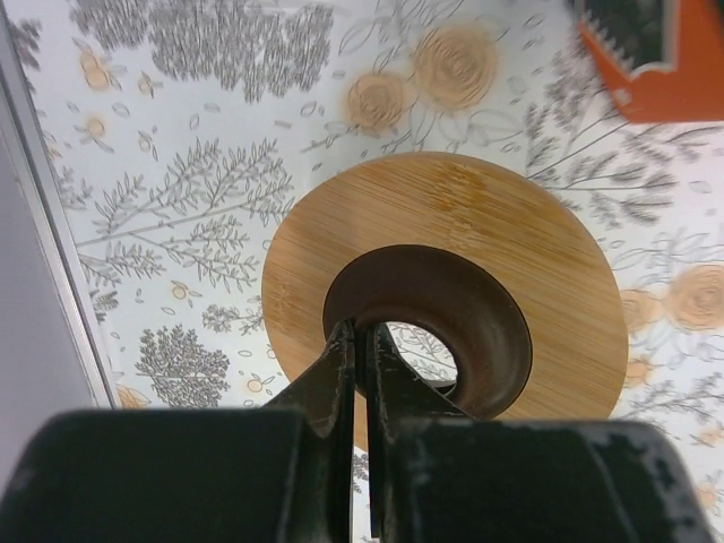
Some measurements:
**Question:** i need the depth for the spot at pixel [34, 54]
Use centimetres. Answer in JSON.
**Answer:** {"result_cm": 22.0}

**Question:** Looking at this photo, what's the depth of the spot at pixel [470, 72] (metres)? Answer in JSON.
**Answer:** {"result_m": 0.210}

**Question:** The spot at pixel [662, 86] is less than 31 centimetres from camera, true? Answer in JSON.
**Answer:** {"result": true}

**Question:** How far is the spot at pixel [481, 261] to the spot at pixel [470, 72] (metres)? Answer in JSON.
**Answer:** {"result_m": 0.127}

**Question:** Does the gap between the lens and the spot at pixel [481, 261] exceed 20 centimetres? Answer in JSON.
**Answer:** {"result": false}

